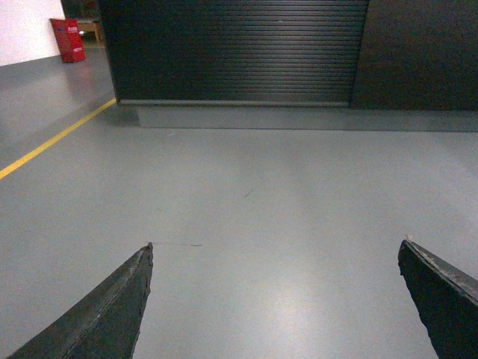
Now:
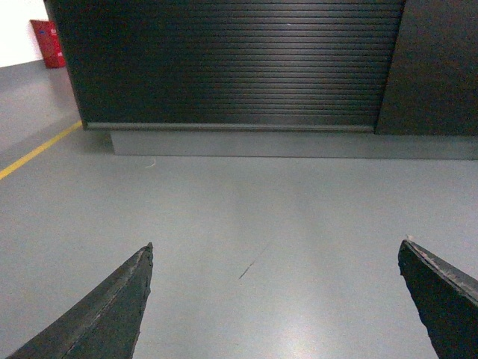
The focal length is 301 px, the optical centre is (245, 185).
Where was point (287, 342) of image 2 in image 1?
[281, 258]
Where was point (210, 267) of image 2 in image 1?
[221, 213]
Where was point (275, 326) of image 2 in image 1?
[272, 248]
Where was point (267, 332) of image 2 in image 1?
[266, 252]
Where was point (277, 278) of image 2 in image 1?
[274, 220]
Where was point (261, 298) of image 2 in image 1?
[262, 232]
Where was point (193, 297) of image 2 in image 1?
[208, 231]
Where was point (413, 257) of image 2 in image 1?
on the gripper
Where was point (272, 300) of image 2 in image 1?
[270, 233]
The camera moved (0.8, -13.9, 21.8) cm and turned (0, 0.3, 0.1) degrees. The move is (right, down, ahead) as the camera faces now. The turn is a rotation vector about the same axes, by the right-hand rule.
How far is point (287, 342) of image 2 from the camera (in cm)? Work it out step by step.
Same point in image 1: (281, 258)
Lens distortion: small
With the camera's turn undone = (281, 258) rotated by (0, -0.3, -0.1) degrees = (280, 258)
Disparity in y = 258 - 342 = -84 px
Pixels from centre = 258 - 185 = 73 px
Depth = (focal length * move down - pixels from centre * move ahead) / disparity = (301 * (-13.9) - 73 * 21.8) / (-84) = (-4183.9 - 1591.4) / (-84) = -5775.3 / (-84) = 68.8 cm
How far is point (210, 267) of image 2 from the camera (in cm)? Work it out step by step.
Same point in image 1: (221, 213)
Lens distortion: small
With the camera's turn undone = (221, 213) rotated by (0, -0.3, -0.1) degrees = (219, 213)
Disparity in y = 213 - 267 = -54 px
Pixels from centre = 213 - 185 = 28 px
Depth = (focal length * move down - pixels from centre * move ahead) / disparity = (301 * (-13.9) - 28 * 21.8) / (-54) = (-4183.9 - 610.4) / (-54) = -4794.3 / (-54) = 88.8 cm
